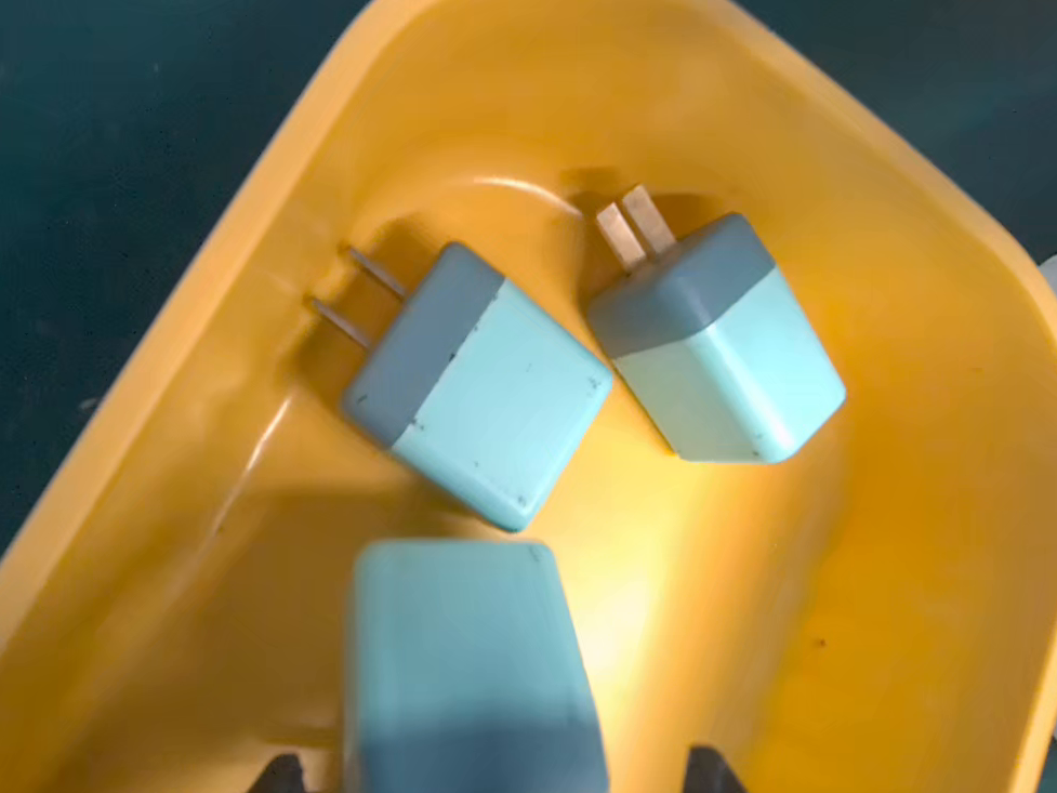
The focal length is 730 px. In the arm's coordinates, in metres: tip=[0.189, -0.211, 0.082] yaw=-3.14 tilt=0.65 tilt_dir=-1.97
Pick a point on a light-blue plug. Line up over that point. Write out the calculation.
Light-blue plug: at (707, 336)
Going straight down, the gripper lands at: (497, 744)
Error right in the picture ≈ 0.051 m
Error up in the picture ≈ 0.055 m
Picture right, in the arm's axes = (cos(yaw), sin(yaw)) = (cos(-3.14), sin(-3.14)) = (-1.000, -0.002)
Picture up, in the arm's axes = (-sin(yaw), cos(yaw)) = (0.002, -1.000)
Move = error right * picture right + error up * picture up = 0.051 * (-1.000, -0.002) + 0.055 * (0.002, -1.000) = (-0.051, -0.055) m
New position = tip + move = (0.189, -0.211) + (-0.051, -0.055) = (0.138, -0.266) m
Distance to move = sqrt((-0.051)^2 + (-0.055)^2) = 0.075 m
Lined up before the move (within 0.02 m)? 0.075 >= 0.02, so no
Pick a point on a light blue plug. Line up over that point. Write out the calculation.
Light blue plug: at (476, 395)
Going straight down, the gripper lands at: (497, 744)
Error right in the picture ≈ 0.007 m (as if seen from straight overhead; perspective puts the point's pixel left of the landing spot)
Error up in the picture ≈ 0.044 m
Picture right, in the arm's axes = (cos(yaw), sin(yaw)) = (cos(-3.14), sin(-3.14)) = (-1.000, -0.002)
Picture up, in the arm's axes = (-sin(yaw), cos(yaw)) = (0.002, -1.000)
Move = error right * picture right + error up * picture up = 0.007 * (-1.000, -0.002) + 0.044 * (0.002, -1.000) = (-0.007, -0.044) m
New position = tip + move = (0.189, -0.211) + (-0.007, -0.044) = (0.182, -0.255) m
Distance to move = sqrt((-0.007)^2 + (-0.044)^2) = 0.045 m
Lined up before the move (within 0.02 m)? 0.045 >= 0.02, so no
